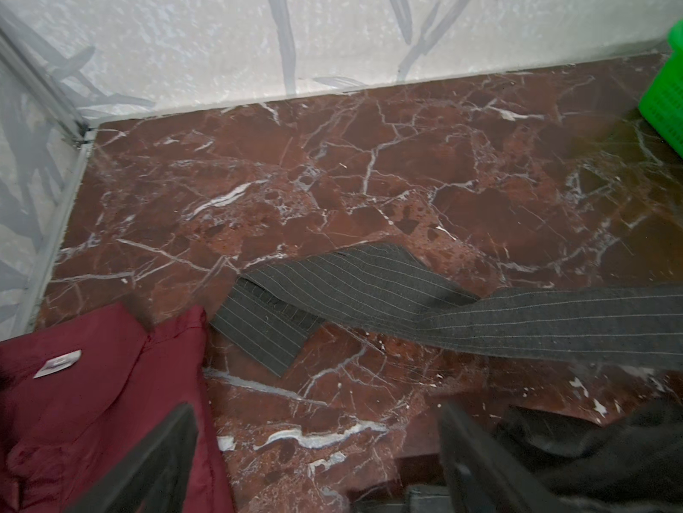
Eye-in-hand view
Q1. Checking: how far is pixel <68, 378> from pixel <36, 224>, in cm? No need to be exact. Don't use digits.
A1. thirty-one centimetres

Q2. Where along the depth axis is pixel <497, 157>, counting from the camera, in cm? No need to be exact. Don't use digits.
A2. forty-four centimetres

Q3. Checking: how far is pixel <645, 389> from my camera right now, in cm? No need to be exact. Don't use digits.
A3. thirty centimetres

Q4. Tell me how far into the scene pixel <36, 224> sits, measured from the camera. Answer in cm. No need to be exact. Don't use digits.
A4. forty centimetres

